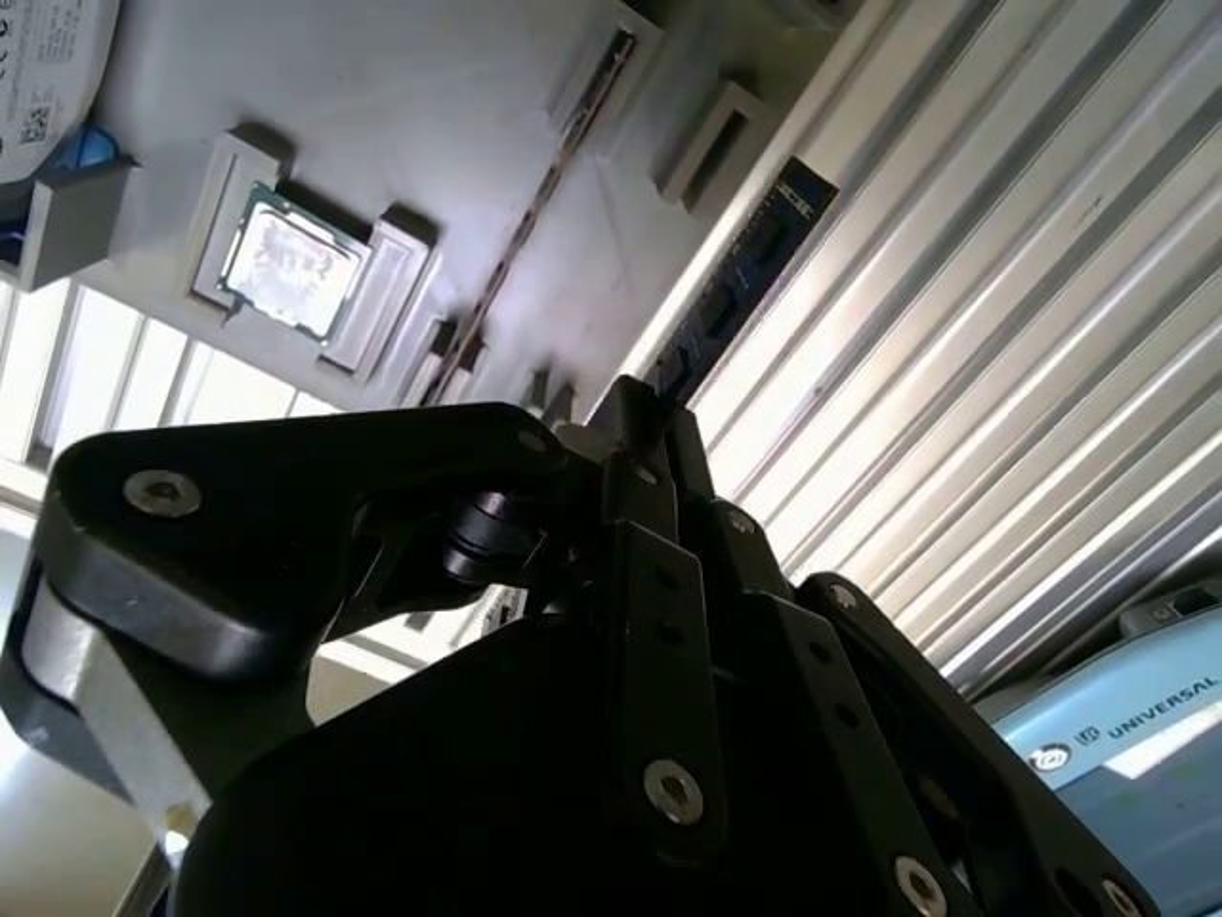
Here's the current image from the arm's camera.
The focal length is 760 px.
The square silver processor at 294,268 is approximately 3.6 cm in width.
Seen from the camera, the square silver processor at 294,268 lies at a depth of 22.8 cm.
